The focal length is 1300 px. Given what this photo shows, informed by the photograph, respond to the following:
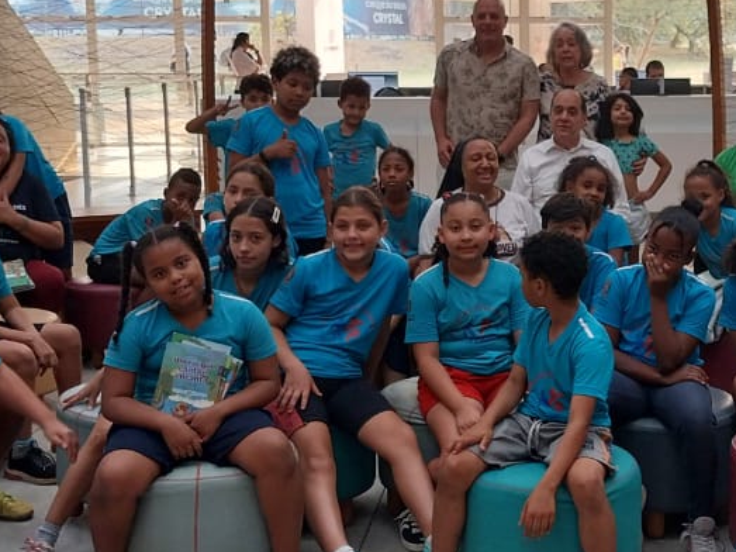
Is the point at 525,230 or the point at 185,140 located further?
the point at 185,140

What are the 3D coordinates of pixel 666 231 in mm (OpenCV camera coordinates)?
(976, -143, 4202)

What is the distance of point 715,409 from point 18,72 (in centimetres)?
675

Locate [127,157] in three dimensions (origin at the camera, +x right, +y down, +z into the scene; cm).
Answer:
(-174, -88, 994)

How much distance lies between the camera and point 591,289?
4.53 m

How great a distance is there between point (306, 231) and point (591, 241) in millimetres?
1804

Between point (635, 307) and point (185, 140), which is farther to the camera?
point (185, 140)

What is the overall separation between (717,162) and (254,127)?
7.58 ft

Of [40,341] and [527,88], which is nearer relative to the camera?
[40,341]

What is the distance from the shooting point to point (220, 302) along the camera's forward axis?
4033mm

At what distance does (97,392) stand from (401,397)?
100cm

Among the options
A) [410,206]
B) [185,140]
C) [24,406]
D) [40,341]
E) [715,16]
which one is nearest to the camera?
[24,406]

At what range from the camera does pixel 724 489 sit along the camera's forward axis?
14.0ft

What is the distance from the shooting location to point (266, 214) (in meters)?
4.54

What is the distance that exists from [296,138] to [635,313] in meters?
2.51

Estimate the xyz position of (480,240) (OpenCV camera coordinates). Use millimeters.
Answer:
(353, -112, 4096)

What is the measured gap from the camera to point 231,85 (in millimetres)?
17003

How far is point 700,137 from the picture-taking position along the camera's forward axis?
35.2ft

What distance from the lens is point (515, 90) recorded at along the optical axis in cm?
657

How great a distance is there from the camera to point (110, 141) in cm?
979

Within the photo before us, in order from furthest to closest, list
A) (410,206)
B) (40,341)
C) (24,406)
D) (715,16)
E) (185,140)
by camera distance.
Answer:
1. (185,140)
2. (715,16)
3. (410,206)
4. (40,341)
5. (24,406)

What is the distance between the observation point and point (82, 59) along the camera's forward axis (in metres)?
11.2

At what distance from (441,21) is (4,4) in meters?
8.69
